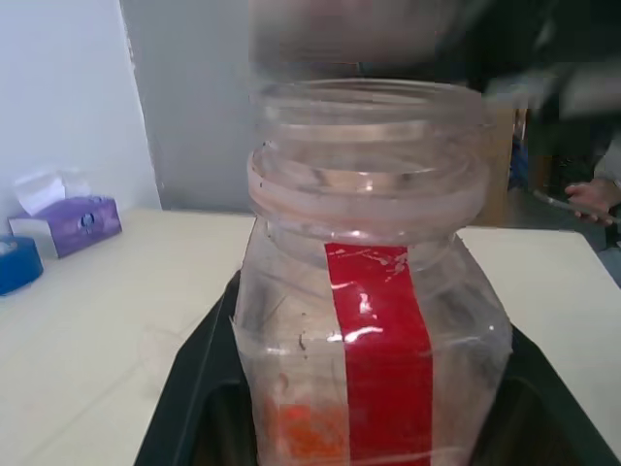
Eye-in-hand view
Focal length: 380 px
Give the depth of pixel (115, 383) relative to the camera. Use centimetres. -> 30.3 cm
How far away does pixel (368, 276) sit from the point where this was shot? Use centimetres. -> 6.0 cm
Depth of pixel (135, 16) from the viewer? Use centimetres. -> 72.8 cm
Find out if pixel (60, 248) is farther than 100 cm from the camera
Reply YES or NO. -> NO
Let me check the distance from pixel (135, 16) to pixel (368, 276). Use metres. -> 0.864 m
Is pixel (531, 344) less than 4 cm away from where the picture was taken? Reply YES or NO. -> NO
